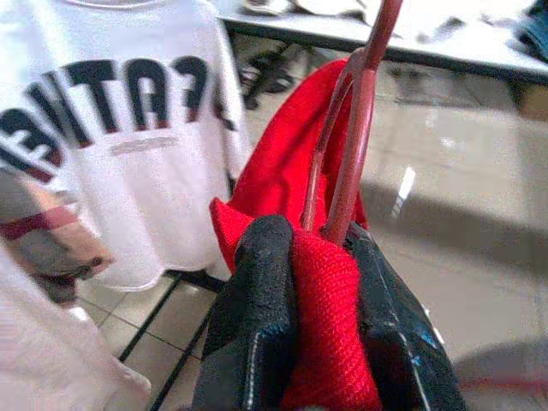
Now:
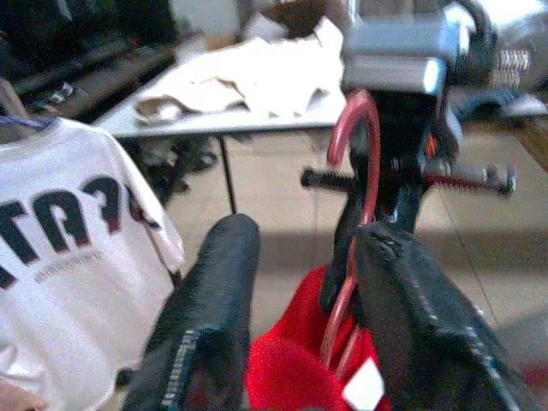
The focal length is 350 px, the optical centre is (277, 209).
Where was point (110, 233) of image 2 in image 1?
[189, 122]
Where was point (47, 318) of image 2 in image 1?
[114, 189]
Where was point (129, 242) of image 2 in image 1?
[203, 138]
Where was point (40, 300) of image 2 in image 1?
[111, 171]
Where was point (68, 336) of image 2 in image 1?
[128, 213]
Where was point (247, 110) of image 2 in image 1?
[364, 23]
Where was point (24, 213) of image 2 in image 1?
[113, 76]
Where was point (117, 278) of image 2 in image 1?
[185, 171]
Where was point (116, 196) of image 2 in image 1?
[203, 85]
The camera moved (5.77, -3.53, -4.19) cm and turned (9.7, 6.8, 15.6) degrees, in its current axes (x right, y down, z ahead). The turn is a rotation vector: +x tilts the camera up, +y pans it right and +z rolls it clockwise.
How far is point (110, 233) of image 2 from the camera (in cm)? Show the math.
Match in image 1: (189, 122)
Lens distortion: small
Corrected for the turn = (189, 122) rotated by (-9.7, -6.8, -15.6) degrees = (133, 213)
Disparity in x = 133 - 110 = 23 px
Pixels from centre = 133 - 277 = -144 px
Depth = (focal length × move right - pixels from centre × move ahead) / disparity = (350 × 5.77 - (-144) × (-4.19)) / 23 = (2019.5 - 603.36) / 23 = 1416.14 / 23 = 61.6 cm
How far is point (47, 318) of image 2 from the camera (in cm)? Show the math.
Match in image 1: (114, 189)
Lens distortion: small
Corrected for the turn = (114, 189) rotated by (-9.7, -6.8, -15.6) degrees = (67, 303)
Disparity in x = 67 - 47 = 20 px
Pixels from centre = 67 - 277 = -210 px
Depth = (focal length × move right - pixels from centre × move ahead) / disparity = (350 × 5.77 - (-210) × (-4.19)) / 20 = (2019.5 - 879.9) / 20 = 1139.6 / 20 = 57.0 cm
